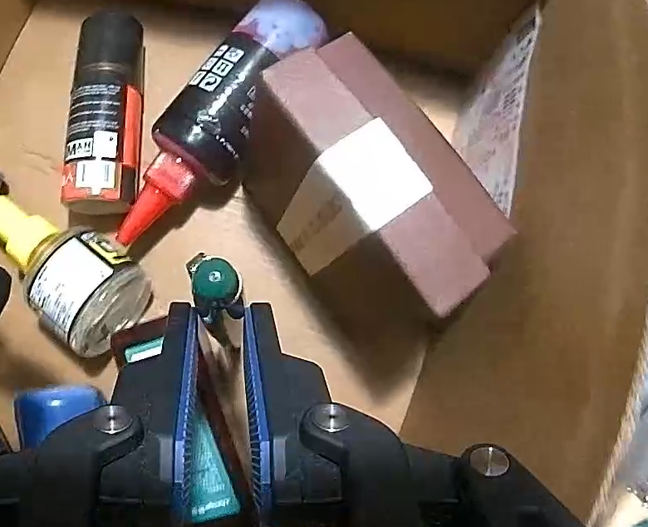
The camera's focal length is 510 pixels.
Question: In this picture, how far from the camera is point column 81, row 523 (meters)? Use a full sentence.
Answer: The camera sees point column 81, row 523 at a depth of 0.054 metres.

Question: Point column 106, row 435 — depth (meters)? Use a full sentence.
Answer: The scene depth at point column 106, row 435 is 0.073 metres.

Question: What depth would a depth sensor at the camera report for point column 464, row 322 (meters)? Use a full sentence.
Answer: Point column 464, row 322 appears at a camera distance of 0.191 metres.

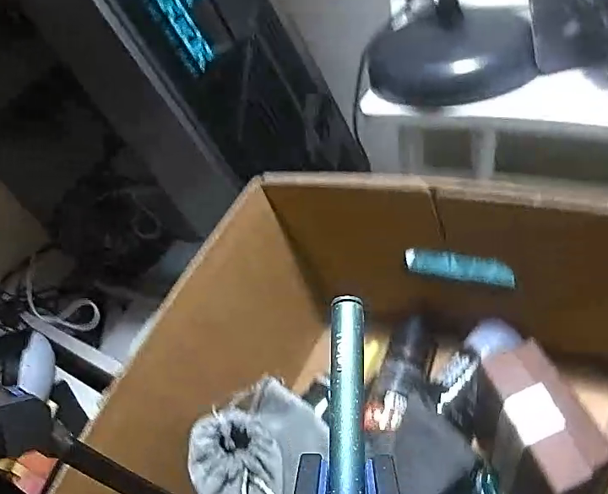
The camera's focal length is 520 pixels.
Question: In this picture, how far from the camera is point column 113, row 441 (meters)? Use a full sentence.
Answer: The camera sees point column 113, row 441 at a depth of 0.288 metres.

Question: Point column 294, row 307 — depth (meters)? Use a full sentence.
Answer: The scene depth at point column 294, row 307 is 0.423 metres.

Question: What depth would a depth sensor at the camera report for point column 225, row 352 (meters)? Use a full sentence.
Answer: Point column 225, row 352 appears at a camera distance of 0.363 metres.

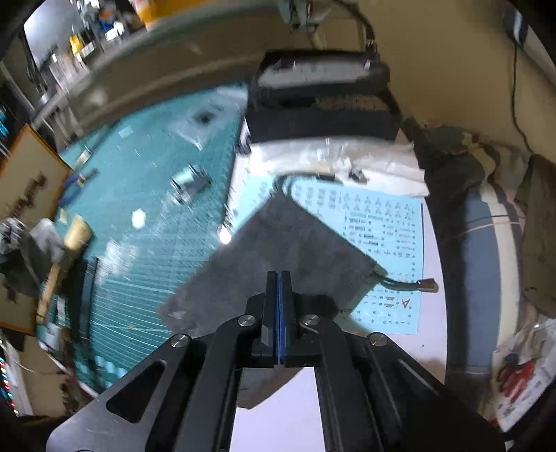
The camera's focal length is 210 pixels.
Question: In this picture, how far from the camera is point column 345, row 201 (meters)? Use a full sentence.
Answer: The camera sees point column 345, row 201 at a depth of 0.170 metres.

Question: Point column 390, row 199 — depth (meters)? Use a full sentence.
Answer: The scene depth at point column 390, row 199 is 0.166 metres.

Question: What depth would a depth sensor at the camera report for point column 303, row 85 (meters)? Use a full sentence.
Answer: Point column 303, row 85 appears at a camera distance of 0.152 metres.

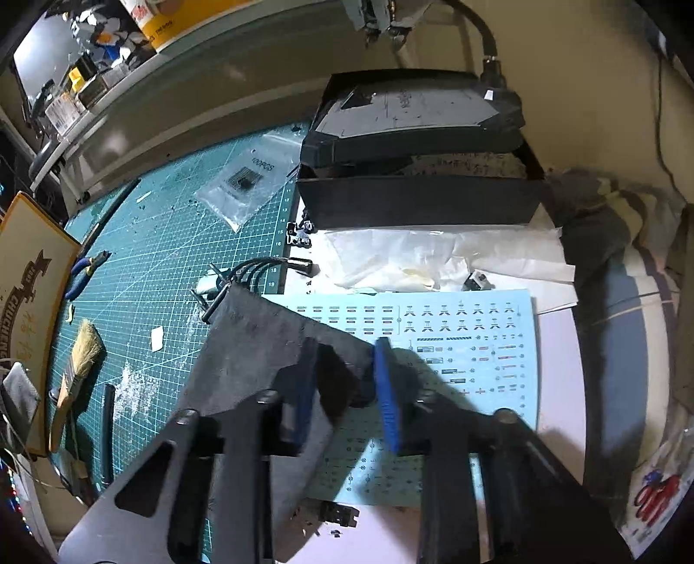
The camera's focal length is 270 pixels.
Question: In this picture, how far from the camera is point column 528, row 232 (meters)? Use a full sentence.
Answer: The camera sees point column 528, row 232 at a depth of 0.142 metres.

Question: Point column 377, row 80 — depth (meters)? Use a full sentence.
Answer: The scene depth at point column 377, row 80 is 0.196 metres.

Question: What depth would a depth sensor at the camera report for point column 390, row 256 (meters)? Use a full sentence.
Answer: Point column 390, row 256 appears at a camera distance of 0.154 metres.

